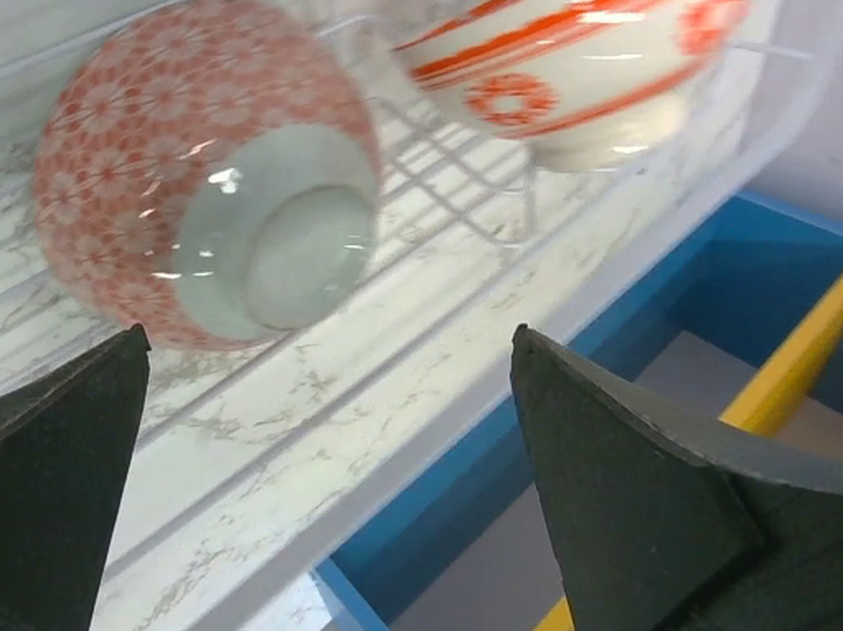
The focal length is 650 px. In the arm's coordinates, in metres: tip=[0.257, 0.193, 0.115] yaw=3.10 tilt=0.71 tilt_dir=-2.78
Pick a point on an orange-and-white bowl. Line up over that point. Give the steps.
Orange-and-white bowl: pixel (571, 65)
Where the gripper would land: (250, 278)
Error right in the picture ~ 0.082 m
Error up in the picture ~ 0.047 m
Picture right, in the arm's axes = (cos(yaw), sin(yaw)) = (cos(3.10), sin(3.10)) = (-0.999, 0.042)
Picture up, in the arm's axes = (-sin(yaw), cos(yaw)) = (-0.042, -0.999)
Move = error right * picture right + error up * picture up = 0.082 * (-0.999, 0.042) + 0.047 * (-0.042, -0.999) = (-0.084, -0.044) m
Goal = tip + move = (0.257, 0.193) + (-0.084, -0.044) = (0.173, 0.149) m
Distance to move = sqrt((-0.084)**2 + (-0.044)**2) = 0.095 m
Already lined up (within 0.02 m)? 0.095 >= 0.02, so no
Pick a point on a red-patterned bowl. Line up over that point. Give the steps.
Red-patterned bowl: pixel (208, 172)
Where the gripper would land: (250, 278)
Error right in the picture ~ -0.002 m
Error up in the picture ~ 0.027 m
Picture right, in the arm's axes = (cos(yaw), sin(yaw)) = (cos(3.10), sin(3.10)) = (-0.999, 0.042)
Picture up, in the arm's axes = (-sin(yaw), cos(yaw)) = (-0.042, -0.999)
Move = error right * picture right + error up * picture up = -0.002 * (-0.999, 0.042) + 0.027 * (-0.042, -0.999) = (0.001, -0.027) m
Goal = tip + move = (0.257, 0.193) + (0.001, -0.027) = (0.258, 0.166) m
Distance to move = sqrt(0.001**2 + (-0.027)**2) = 0.027 m
Already lined up (within 0.02 m)? 0.027 >= 0.02, so no
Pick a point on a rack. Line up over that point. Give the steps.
Rack: pixel (467, 195)
Where the gripper would land: (250, 278)
Error right in the picture ~ 0.184 m
Error up in the picture ~ -0.075 m, ignoring height (the point only appears above the landing spot because of the viewpoint)
Picture right, in the arm's axes = (cos(yaw), sin(yaw)) = (cos(3.10), sin(3.10)) = (-0.999, 0.042)
Picture up, in the arm's axes = (-sin(yaw), cos(yaw)) = (-0.042, -0.999)
Move = error right * picture right + error up * picture up = 0.184 * (-0.999, 0.042) + (-0.075) * (-0.042, -0.999) = (-0.181, 0.083) m
Goal = tip + move = (0.257, 0.193) + (-0.181, 0.083) = (0.076, 0.276) m
Distance to move = sqrt((-0.181)**2 + 0.083**2) = 0.199 m
Already lined up (within 0.02 m)? 0.199 >= 0.02, so no
